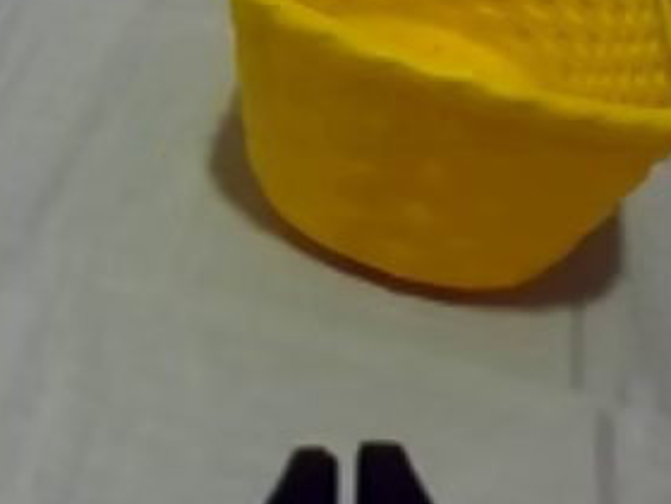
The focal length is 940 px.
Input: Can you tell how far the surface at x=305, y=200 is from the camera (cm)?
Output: 35.0 cm.
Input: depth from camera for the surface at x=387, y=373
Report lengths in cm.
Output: Looks like 33.3 cm.
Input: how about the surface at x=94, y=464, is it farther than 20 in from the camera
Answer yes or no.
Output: no
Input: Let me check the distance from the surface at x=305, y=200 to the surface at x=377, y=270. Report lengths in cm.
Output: I get 3.9 cm.
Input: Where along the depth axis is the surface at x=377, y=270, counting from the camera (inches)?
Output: Approximately 14.1 in.
